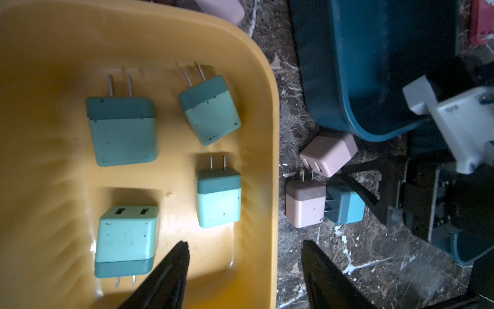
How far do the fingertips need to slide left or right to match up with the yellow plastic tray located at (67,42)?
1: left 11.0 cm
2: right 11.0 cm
1
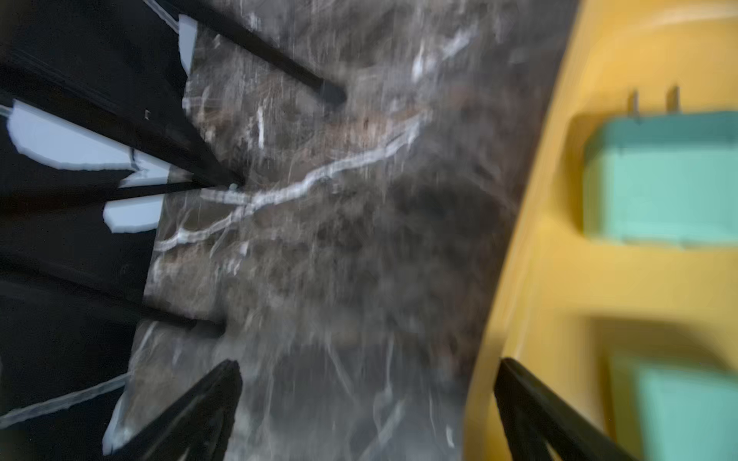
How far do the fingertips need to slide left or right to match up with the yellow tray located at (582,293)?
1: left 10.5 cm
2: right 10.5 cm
2
